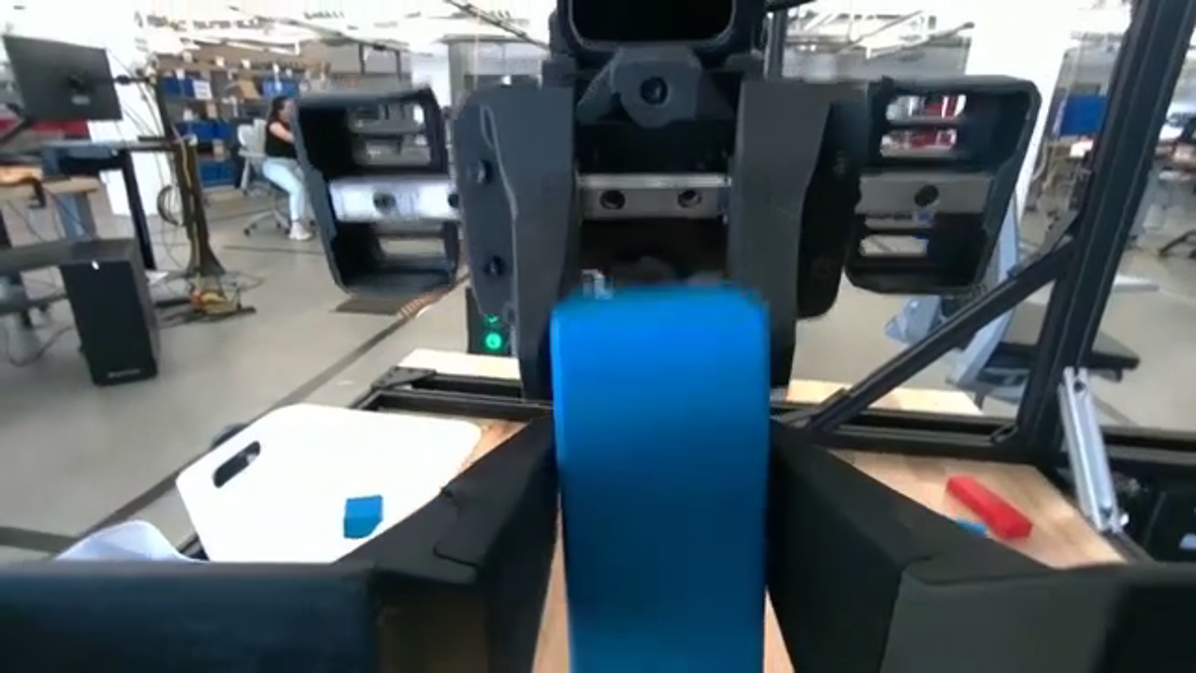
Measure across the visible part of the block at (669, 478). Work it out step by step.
Actual size ≈ 3.0 cm
Opposite edges: (559, 478), (767, 478)
Apparent size = 767 - 559 = 208 px
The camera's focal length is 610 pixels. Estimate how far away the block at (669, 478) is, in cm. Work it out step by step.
Depth = focal length × actual size / apparent size = 610 × 3.0 / 208 = 8.8 cm
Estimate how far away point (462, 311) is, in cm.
377.7
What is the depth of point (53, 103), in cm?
312.5
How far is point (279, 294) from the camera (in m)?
4.042
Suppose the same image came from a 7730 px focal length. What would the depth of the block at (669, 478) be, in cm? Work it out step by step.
Depth = focal length × actual size / apparent size = 7730 × 3.0 / 208 = 111.5 cm
